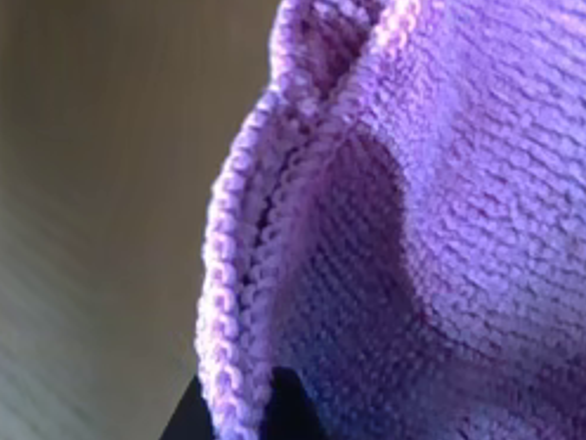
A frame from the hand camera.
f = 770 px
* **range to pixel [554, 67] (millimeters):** 134
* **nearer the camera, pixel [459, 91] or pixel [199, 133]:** pixel [459, 91]
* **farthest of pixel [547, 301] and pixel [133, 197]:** pixel [133, 197]
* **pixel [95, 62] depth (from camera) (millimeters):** 196
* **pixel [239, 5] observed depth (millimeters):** 183
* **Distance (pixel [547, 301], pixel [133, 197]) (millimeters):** 100
